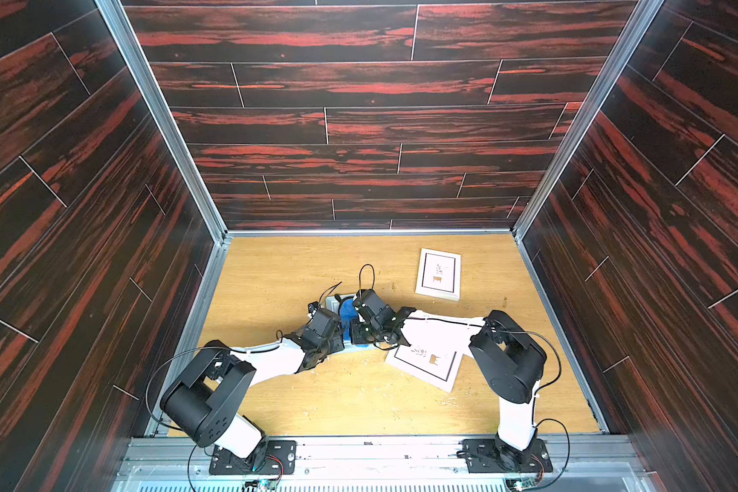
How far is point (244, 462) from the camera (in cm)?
62.8
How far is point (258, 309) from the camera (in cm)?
102.5
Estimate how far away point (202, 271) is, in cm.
114.7
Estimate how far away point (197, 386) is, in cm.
47.0
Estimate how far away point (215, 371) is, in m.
0.506
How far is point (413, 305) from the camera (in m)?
1.041
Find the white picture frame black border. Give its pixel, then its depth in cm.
(438, 276), 109.1 cm
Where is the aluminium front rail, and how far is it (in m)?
(324, 462), 0.750 m
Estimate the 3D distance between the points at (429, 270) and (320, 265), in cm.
38.8
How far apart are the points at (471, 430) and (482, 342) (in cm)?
43.1
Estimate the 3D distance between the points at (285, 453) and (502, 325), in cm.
59.1
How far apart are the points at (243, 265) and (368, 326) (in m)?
0.579
